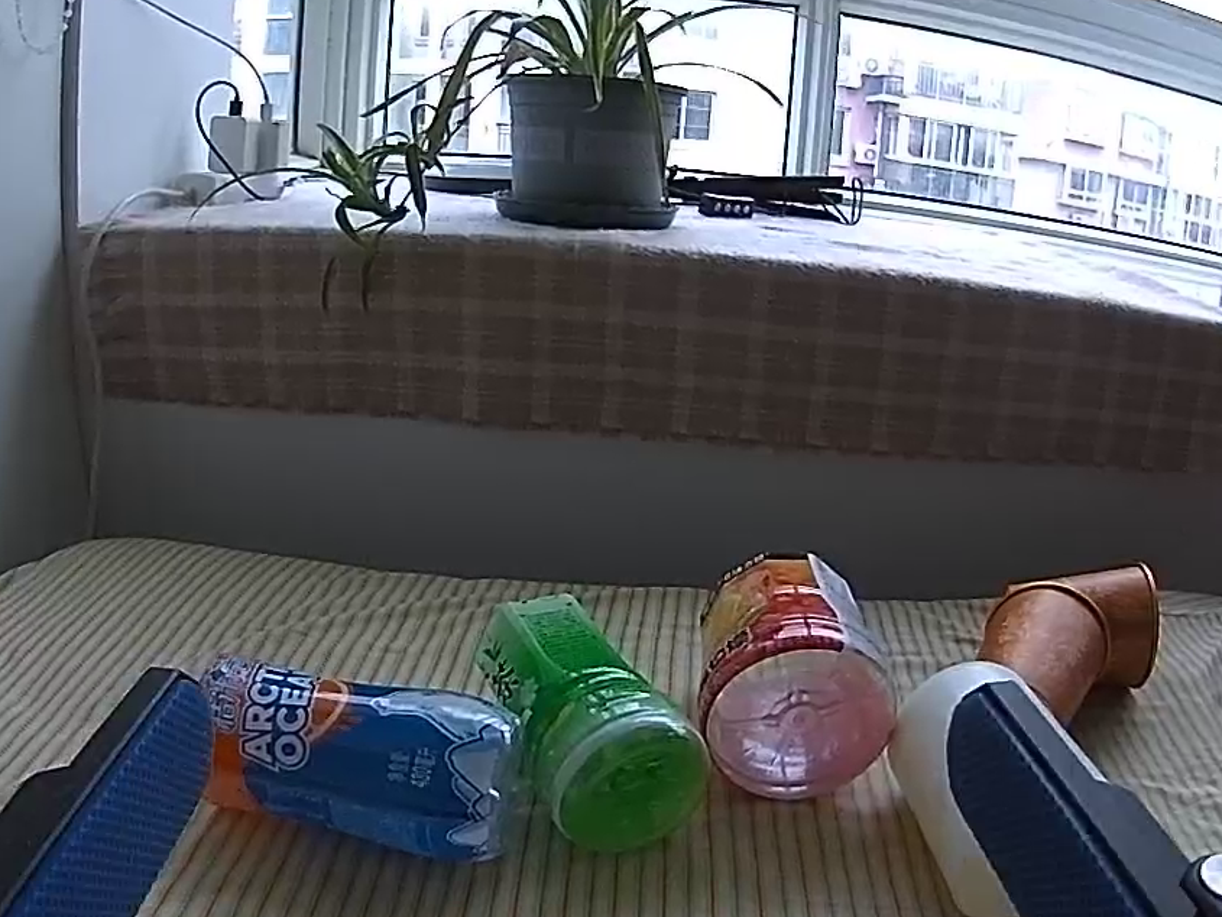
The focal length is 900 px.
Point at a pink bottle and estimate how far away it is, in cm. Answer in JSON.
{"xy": [797, 713], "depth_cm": 34.5}
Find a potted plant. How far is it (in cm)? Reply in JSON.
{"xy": [571, 67], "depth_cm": 64.3}
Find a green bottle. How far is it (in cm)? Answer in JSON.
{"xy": [612, 752], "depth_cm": 30.7}
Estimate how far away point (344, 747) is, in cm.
30.0
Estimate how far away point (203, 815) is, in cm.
31.8
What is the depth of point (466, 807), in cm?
29.0
